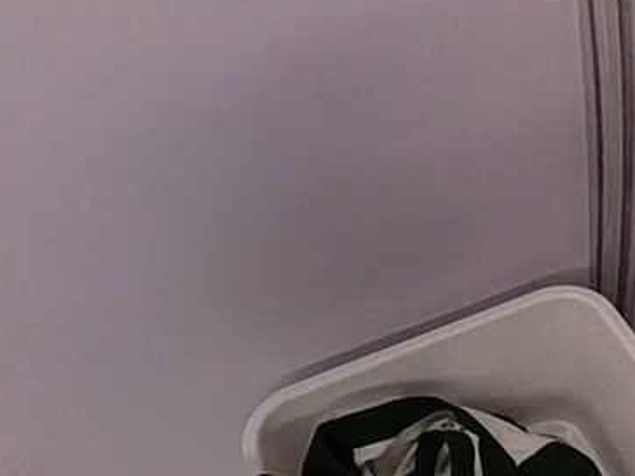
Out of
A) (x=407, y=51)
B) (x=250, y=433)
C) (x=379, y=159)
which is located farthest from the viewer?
(x=250, y=433)

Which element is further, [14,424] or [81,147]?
[14,424]

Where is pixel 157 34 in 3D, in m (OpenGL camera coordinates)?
(-0.083, 0.108, -0.293)

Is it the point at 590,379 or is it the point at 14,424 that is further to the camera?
the point at 14,424

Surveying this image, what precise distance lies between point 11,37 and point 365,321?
30.4 centimetres

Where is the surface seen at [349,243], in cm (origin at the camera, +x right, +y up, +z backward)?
(2.1, -0.3, -39.1)

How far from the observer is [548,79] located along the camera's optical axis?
34.1cm

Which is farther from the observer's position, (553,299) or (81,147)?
(553,299)

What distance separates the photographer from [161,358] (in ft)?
1.39

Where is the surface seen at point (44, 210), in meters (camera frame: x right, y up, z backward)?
(-0.167, 0.019, -0.339)

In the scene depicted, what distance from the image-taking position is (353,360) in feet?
1.49

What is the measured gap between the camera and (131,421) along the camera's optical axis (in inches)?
18.15

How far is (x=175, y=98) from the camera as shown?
315mm

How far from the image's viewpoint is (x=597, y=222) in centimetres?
40.9

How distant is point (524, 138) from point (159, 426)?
0.36 metres

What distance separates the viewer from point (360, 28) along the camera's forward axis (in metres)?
0.31

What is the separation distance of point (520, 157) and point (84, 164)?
0.890ft

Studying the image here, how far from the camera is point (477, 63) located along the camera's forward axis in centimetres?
32.9

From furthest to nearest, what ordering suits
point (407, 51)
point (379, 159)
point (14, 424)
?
point (14, 424), point (379, 159), point (407, 51)

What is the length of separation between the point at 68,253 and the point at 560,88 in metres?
0.33

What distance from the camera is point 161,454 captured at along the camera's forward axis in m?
0.49

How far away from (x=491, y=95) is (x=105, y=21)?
0.732 feet

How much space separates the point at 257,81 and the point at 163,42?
55 mm
